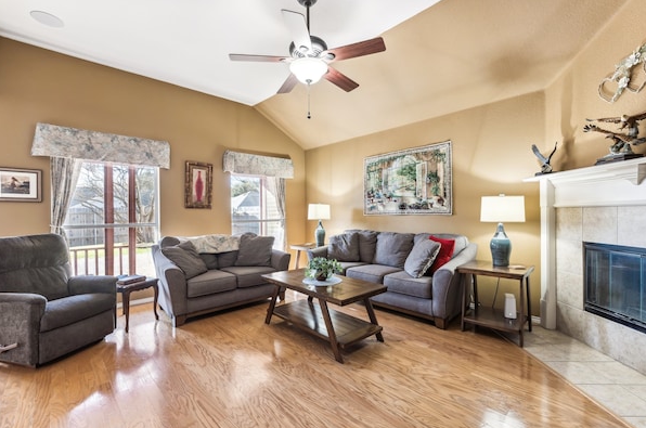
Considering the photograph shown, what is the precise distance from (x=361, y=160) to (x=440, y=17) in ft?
8.18

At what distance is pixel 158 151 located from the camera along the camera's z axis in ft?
13.6

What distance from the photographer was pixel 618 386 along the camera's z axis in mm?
2113

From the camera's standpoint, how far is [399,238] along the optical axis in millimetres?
4111

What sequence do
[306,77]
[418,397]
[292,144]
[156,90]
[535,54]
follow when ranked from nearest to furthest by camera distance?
[418,397]
[306,77]
[535,54]
[156,90]
[292,144]

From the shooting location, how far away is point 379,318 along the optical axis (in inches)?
137

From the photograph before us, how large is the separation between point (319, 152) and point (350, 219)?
59.4 inches

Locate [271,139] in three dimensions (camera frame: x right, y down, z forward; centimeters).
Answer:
(-96, -140, 553)

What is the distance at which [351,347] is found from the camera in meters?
2.74

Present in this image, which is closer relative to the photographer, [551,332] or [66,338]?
[66,338]

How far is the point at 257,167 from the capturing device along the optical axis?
522cm

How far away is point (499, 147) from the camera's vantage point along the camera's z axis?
3571 mm

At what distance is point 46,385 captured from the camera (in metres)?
2.13

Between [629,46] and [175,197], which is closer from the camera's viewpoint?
[629,46]

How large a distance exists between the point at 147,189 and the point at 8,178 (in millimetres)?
1386

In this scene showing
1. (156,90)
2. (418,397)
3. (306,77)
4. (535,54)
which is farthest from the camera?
(156,90)

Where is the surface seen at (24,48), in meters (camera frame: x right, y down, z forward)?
(-3.32, -1.85, 3.25)

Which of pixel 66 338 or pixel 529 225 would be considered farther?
pixel 529 225

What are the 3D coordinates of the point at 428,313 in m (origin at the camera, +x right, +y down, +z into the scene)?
(1.11, 1.05, 3.18)

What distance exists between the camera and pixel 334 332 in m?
2.58

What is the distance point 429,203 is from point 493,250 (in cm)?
123

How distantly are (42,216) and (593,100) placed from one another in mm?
5745

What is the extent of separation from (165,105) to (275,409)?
4.18 metres
